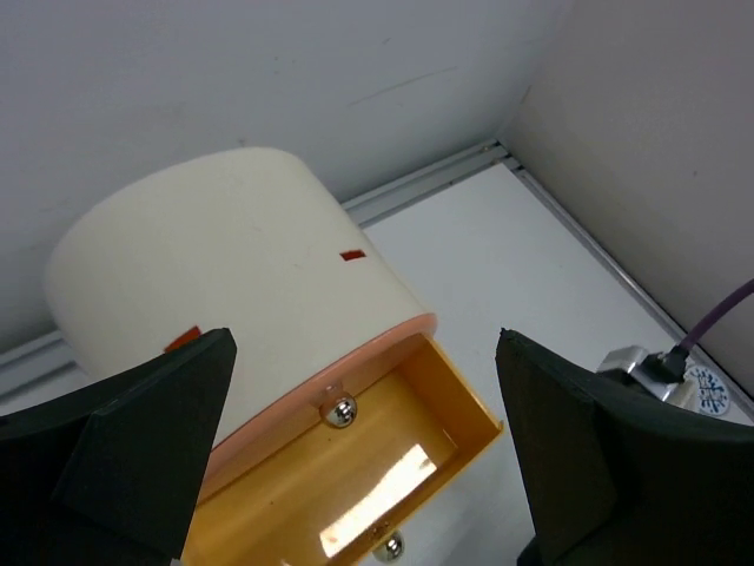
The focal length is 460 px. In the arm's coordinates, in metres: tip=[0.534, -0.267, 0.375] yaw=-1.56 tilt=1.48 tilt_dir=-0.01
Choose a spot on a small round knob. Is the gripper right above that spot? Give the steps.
Small round knob: at (338, 413)
Where the gripper would land: (296, 508)
Gap right in the picture: about 0.011 m
Gap up in the picture: about 0.024 m
Picture right, in the arm's axes = (cos(yaw), sin(yaw)) = (cos(-1.56), sin(-1.56)) = (0.011, -1.000)
Picture up, in the arm's axes = (-sin(yaw), cos(yaw)) = (1.000, 0.011)
Move = gap right * picture right + gap up * picture up = 0.011 * (0.011, -1.000) + 0.024 * (1.000, 0.011) = (0.024, -0.011) m
Target = tip + move = (0.534, -0.267) + (0.024, -0.011) = (0.558, -0.278) m
Distance to move = sqrt(0.024^2 + (-0.011)^2) = 0.026 m
Lined up (within 0.02 m)? 0.026 >= 0.02, so no
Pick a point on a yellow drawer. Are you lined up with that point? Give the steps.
Yellow drawer: at (323, 500)
Where the gripper would land: (296, 508)
Gap right in the picture: about 0.024 m
Gap up in the picture: about 0.008 m
Picture right, in the arm's axes = (cos(yaw), sin(yaw)) = (cos(-1.56), sin(-1.56)) = (0.011, -1.000)
Picture up, in the arm's axes = (-sin(yaw), cos(yaw)) = (1.000, 0.011)
Move = gap right * picture right + gap up * picture up = 0.024 * (0.011, -1.000) + 0.008 * (1.000, 0.011) = (0.008, -0.024) m
Target = tip + move = (0.534, -0.267) + (0.008, -0.024) = (0.542, -0.291) m
Distance to move = sqrt(0.008^2 + (-0.024)^2) = 0.025 m
Lined up (within 0.02 m)? 0.025 >= 0.02, so no
